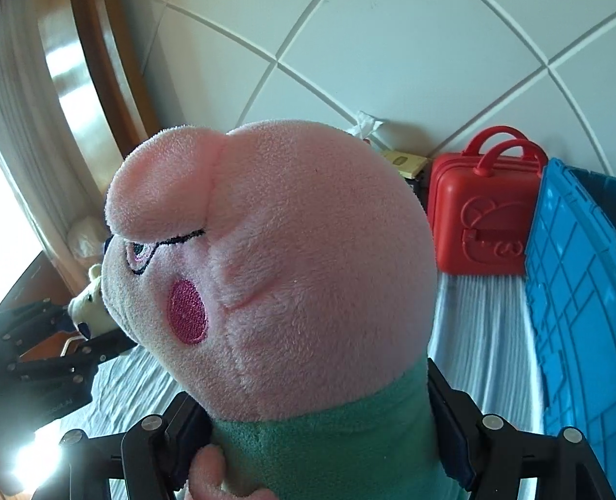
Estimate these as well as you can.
Q: whats closer to the camera the spot at 309,281 or the spot at 500,356
A: spot at 309,281
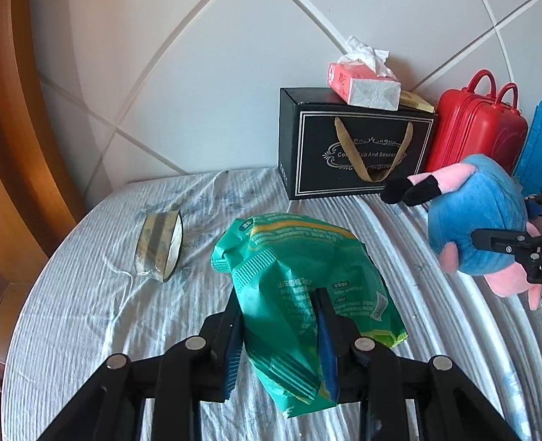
Q: whats closer to the camera the spot at 219,398 or the spot at 484,348
A: spot at 219,398
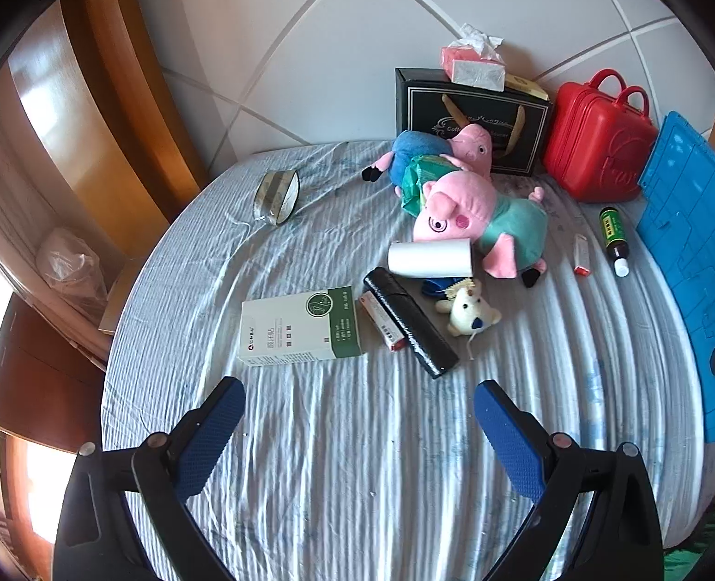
Q: whats closer to the camera the spot at 482,245 or the spot at 178,223
A: spot at 482,245
